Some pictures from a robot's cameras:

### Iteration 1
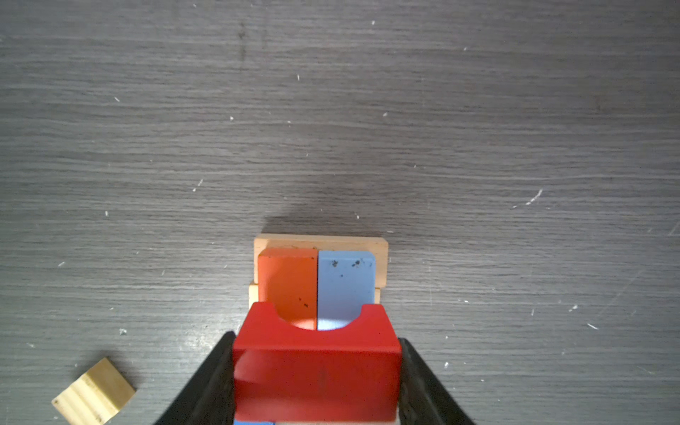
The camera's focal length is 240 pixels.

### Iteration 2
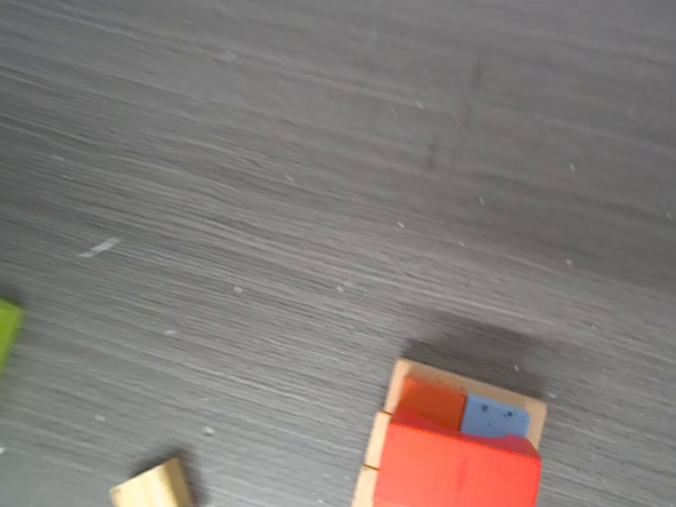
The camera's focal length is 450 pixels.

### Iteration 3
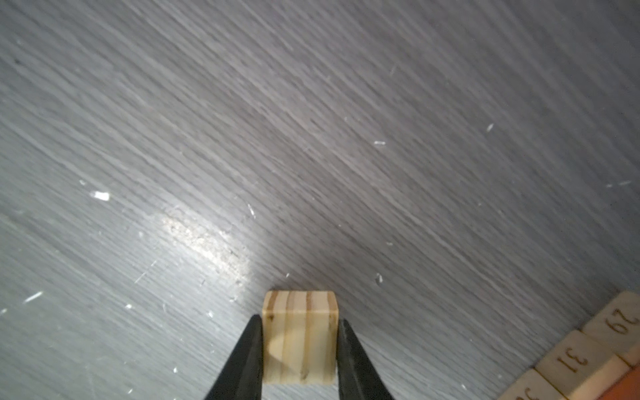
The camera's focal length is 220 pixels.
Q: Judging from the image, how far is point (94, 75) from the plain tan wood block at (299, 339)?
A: That's roughly 0.120 meters.
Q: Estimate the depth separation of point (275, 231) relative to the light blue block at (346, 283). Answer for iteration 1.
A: Looks like 0.028 meters.
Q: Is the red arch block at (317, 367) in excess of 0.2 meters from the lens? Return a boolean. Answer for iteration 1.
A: False
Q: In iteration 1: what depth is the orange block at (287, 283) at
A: I'd estimate 0.116 meters.
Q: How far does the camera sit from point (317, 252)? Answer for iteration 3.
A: Roughly 0.094 meters from the viewpoint.
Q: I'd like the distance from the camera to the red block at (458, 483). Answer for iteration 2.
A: Estimated at 0.161 meters.
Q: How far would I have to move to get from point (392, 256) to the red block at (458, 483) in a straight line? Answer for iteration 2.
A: They're about 0.110 meters apart.
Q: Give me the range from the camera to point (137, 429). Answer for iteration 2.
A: Looks like 0.262 meters.
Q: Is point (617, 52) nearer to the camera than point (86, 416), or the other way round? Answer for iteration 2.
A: Point (617, 52) is closer.
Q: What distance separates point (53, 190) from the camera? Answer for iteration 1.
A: Approximately 0.144 meters.
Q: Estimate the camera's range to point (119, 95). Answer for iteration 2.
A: Point (119, 95) sits about 0.290 meters away.
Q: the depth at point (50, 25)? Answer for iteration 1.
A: Maybe 0.132 meters.
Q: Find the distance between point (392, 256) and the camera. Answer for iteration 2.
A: 0.236 meters.
